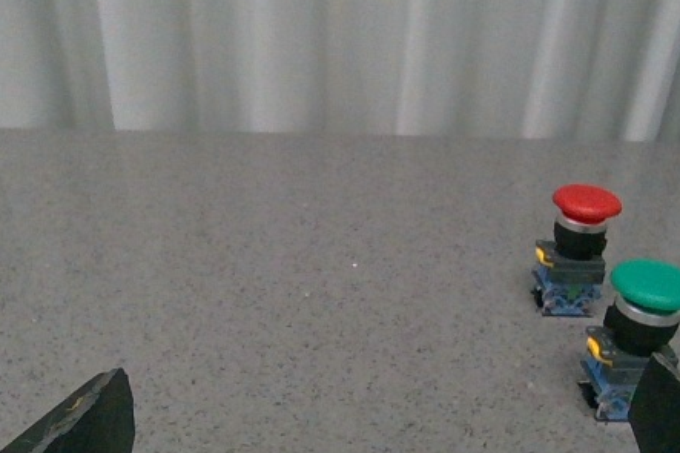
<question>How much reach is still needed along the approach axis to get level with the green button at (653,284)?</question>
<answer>Roughly 15cm.</answer>
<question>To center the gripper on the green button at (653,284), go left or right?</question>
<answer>Right for the green button at (653,284).</answer>
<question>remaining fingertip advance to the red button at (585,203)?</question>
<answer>Close to 24cm.</answer>
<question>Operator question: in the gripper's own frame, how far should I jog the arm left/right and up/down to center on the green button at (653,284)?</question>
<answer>You'd move 14cm to the right and 8cm down.</answer>
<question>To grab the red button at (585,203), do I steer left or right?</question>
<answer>Easy: right.</answer>
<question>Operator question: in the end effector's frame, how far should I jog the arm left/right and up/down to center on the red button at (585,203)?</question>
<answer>The gripper should go 14cm to the right and 8cm down.</answer>
